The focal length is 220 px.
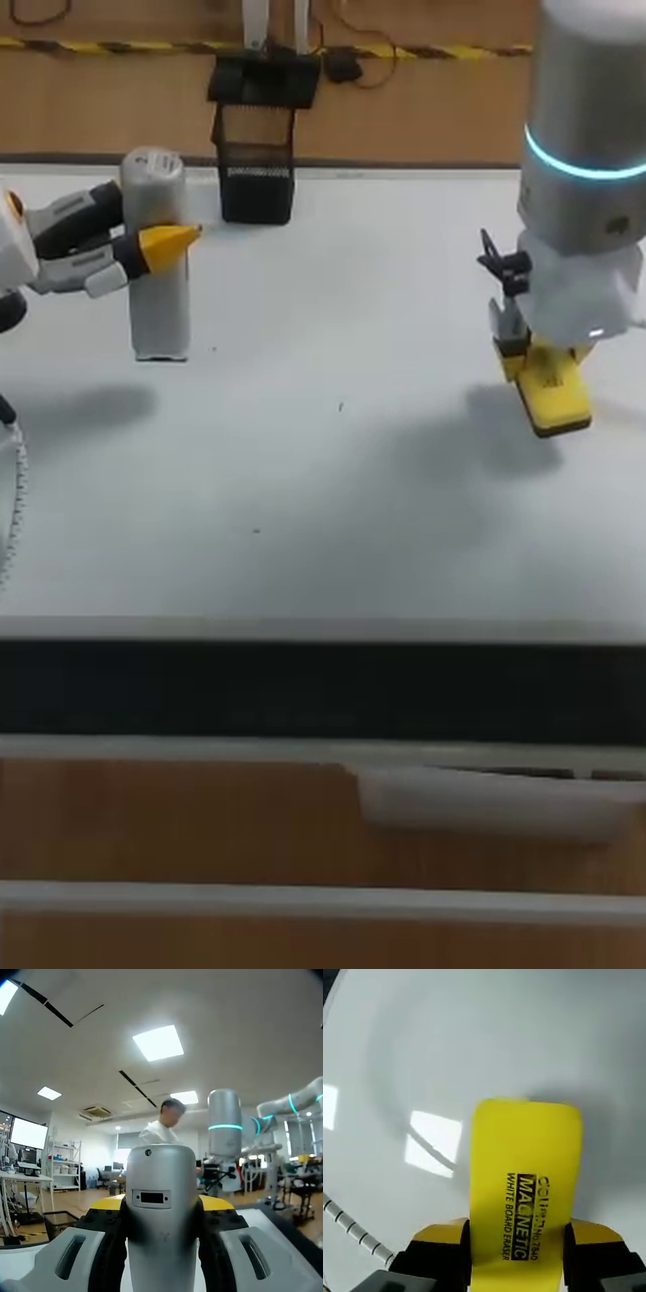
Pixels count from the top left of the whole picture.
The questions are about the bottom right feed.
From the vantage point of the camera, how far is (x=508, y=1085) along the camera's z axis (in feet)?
0.510

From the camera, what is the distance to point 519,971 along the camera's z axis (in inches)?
5.74

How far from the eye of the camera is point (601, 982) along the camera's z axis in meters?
0.132

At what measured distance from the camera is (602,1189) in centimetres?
14.7

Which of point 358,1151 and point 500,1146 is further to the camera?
point 358,1151

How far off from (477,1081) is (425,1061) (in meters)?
0.047

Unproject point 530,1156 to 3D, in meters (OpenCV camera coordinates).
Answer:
(0.019, 0.011, 0.091)

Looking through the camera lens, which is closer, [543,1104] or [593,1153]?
[543,1104]

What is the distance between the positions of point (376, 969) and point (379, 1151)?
0.620 feet

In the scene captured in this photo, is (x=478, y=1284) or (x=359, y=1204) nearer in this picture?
(x=478, y=1284)

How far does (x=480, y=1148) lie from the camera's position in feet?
0.310

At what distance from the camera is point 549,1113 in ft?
0.296

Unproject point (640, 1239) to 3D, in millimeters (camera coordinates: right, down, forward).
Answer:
(130, 97, 142)

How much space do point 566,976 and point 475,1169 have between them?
15.9 centimetres

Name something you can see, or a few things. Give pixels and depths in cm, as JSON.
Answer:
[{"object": "bare whiteboard", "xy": [544, 1024], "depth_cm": 14.6}, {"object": "eraser", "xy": [524, 1172], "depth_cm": 9.2}]

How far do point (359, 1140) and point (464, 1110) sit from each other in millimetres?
110

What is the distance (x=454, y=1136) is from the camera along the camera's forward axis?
167 mm

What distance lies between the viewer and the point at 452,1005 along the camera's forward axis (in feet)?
0.524
